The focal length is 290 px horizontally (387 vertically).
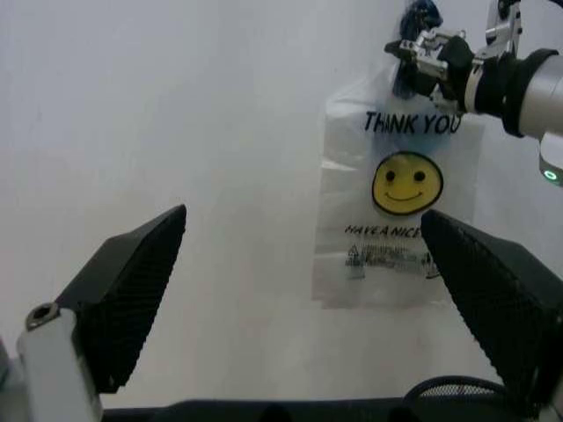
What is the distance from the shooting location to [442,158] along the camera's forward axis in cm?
49.1

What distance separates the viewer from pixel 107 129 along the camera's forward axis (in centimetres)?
47.2

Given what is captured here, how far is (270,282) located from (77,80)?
0.409 m

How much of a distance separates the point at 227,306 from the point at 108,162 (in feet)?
0.922

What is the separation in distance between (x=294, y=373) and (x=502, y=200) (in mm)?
468

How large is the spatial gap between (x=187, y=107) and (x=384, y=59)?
0.329 meters

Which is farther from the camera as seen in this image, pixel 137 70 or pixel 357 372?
pixel 357 372

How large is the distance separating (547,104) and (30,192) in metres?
0.730

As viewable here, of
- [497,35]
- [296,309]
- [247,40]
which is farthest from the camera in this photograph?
[296,309]

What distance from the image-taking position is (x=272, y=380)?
57.9 cm

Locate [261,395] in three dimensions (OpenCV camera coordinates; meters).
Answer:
(-0.036, 0.279, 0.582)

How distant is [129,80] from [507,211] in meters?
0.692

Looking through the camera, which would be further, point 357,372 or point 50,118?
point 357,372

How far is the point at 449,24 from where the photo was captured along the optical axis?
0.462 metres

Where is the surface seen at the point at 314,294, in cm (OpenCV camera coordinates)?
(6.7, 11.7, 54.4)

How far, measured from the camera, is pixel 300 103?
1.560 ft

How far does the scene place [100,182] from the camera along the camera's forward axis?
1.599 ft

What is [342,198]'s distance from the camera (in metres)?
0.498

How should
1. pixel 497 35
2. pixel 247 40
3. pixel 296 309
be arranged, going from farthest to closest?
pixel 296 309, pixel 247 40, pixel 497 35

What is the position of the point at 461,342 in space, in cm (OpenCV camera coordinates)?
(35.9, 19.1, 56.0)

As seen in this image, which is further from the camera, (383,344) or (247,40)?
(383,344)

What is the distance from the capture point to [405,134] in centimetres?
47.7

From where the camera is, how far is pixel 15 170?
1.572 feet
